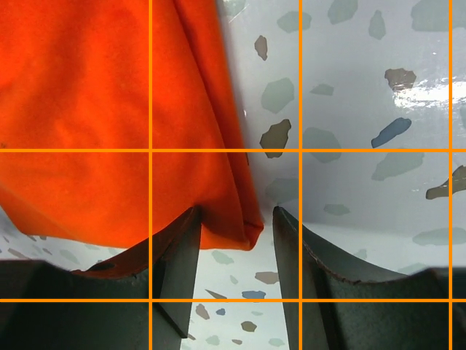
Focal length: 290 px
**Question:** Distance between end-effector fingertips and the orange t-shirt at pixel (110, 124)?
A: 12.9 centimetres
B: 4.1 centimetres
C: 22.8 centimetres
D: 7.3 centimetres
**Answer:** D

